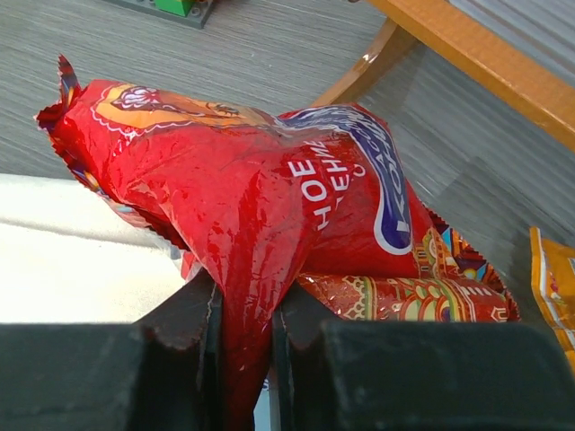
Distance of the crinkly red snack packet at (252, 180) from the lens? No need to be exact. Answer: About 11 centimeters.
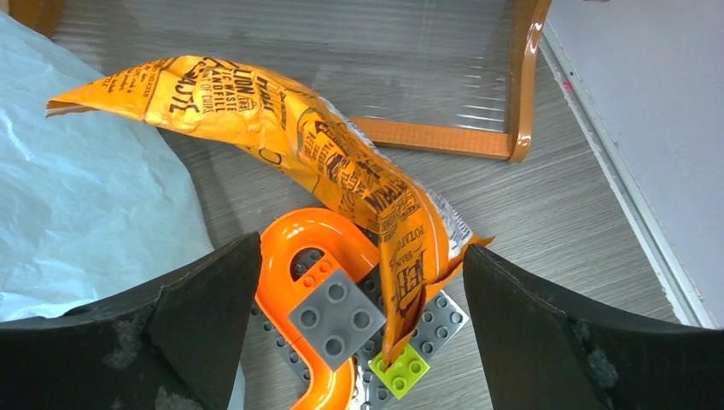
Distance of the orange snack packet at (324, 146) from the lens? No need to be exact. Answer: About 18 centimeters.
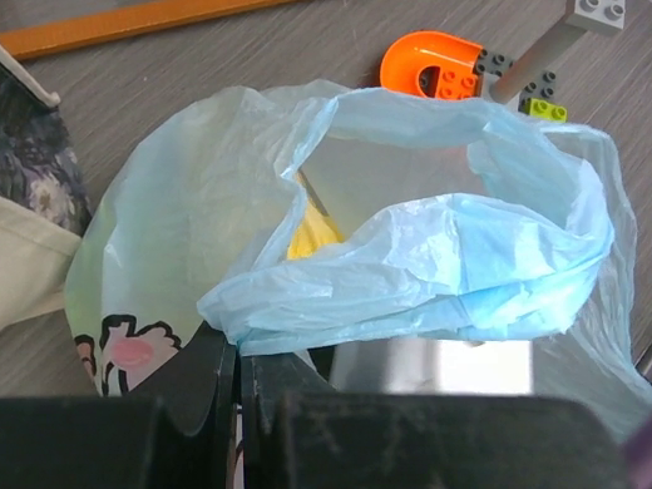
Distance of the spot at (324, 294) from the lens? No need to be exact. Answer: About 10 centimeters.
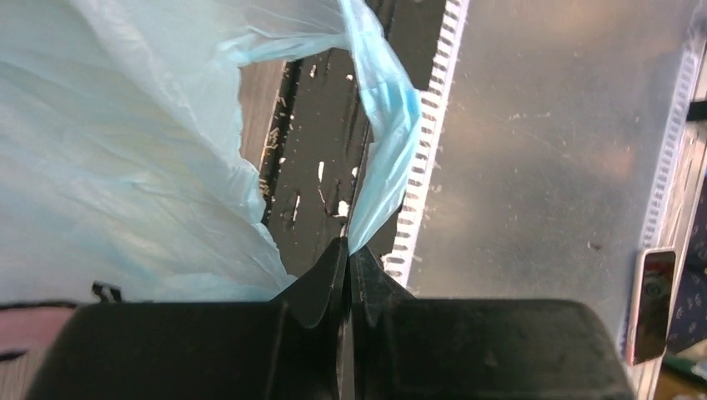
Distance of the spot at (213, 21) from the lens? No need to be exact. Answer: About 22 centimeters.
